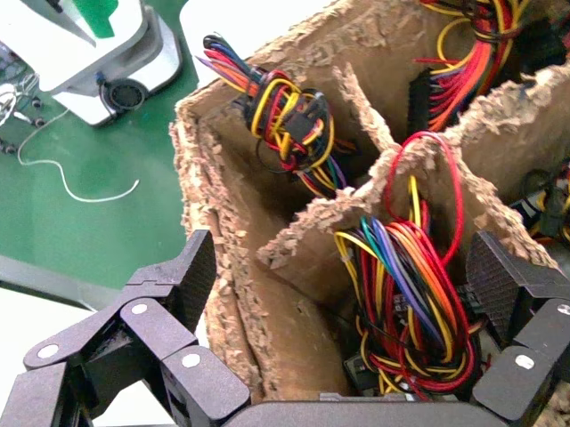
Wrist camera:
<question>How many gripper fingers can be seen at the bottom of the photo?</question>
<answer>There are two gripper fingers.</answer>
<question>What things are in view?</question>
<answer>Bundled cables, a worn cardboard box with dividers, a black gripper, a green surface, a white device and a thin white cord</answer>
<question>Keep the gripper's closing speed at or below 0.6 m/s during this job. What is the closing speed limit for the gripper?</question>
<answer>0.6 m/s</answer>
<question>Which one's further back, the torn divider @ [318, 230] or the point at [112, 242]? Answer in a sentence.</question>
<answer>Between the point at [112, 242] and the torn divider @ [318, 230], the one that lies farther from the camera is the point at [112, 242].</answer>
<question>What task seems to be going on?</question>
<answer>Picking up or placing cable bundles in a divided box</answer>
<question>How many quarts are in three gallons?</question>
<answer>There are 12 quarts in three gallons.</answer>
